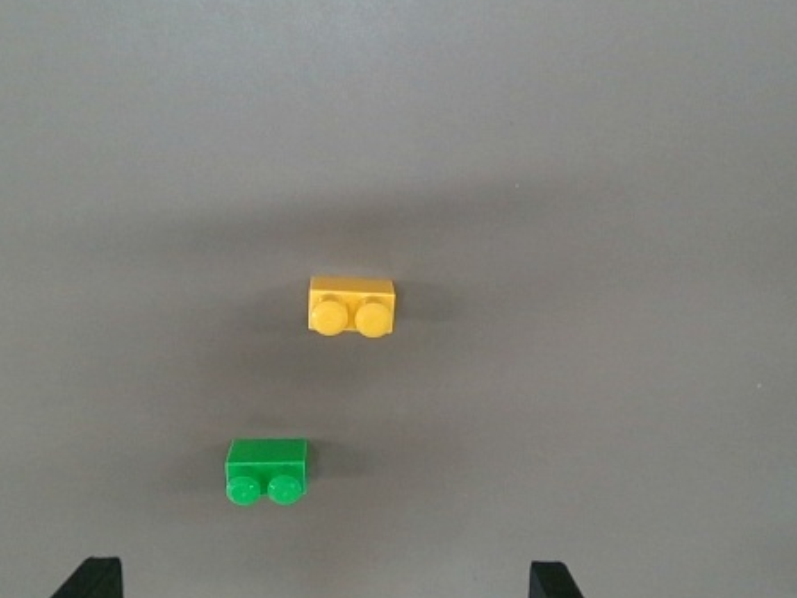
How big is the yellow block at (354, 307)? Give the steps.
Real span ~ 6.2 cm
Edges: (309, 305), (394, 309)
Apparent span = sqrt((394 - 309)**2 + (309 - 305)**2) = 85 px
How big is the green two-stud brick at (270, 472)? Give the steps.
Real span ~ 6.5 cm
Edges: (225, 472), (307, 472)
Apparent span = 307 - 225 = 82 px
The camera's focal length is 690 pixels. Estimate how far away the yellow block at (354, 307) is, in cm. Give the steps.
Depth = focal length * real span / apparent span = 690 * 6.2 / 85 = 50.3 cm
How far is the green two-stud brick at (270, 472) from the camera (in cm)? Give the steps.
Depth = focal length * real span / apparent span = 690 * 6.5 / 82 = 54.7 cm
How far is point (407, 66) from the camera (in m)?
0.488
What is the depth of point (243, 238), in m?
0.523
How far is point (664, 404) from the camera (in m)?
0.590
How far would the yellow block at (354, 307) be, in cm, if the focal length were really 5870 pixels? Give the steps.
Depth = focal length * real span / apparent span = 5870 * 6.2 / 85 = 428.2 cm
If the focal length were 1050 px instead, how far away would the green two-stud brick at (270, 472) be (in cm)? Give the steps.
Depth = focal length * real span / apparent span = 1050 * 6.5 / 82 = 83.2 cm
